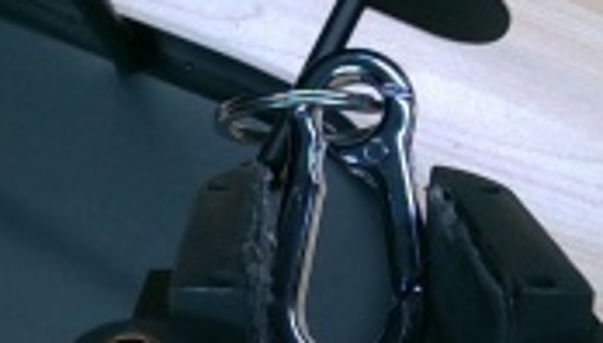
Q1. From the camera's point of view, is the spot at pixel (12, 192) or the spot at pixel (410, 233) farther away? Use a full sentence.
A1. Of the spot at pixel (410, 233) and the spot at pixel (12, 192), the one farther from the camera is the spot at pixel (12, 192).

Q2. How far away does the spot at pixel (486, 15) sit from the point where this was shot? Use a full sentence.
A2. The camera is separated from the spot at pixel (486, 15) by 12.5 cm.

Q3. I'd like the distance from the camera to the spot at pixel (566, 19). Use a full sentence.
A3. The spot at pixel (566, 19) lies at roughly 33.3 cm from the camera.

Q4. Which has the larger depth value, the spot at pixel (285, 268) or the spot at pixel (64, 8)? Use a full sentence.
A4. Of the two, the spot at pixel (285, 268) and the spot at pixel (64, 8), the farther is the spot at pixel (64, 8).

